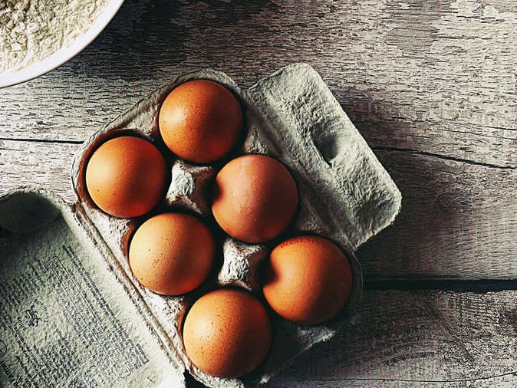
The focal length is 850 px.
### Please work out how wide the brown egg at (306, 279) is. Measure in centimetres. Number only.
4.2

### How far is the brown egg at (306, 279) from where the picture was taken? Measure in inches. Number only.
15.7

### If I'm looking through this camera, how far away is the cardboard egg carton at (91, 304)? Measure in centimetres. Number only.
44.4

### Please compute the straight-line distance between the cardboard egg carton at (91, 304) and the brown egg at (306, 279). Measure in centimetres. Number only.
12.3

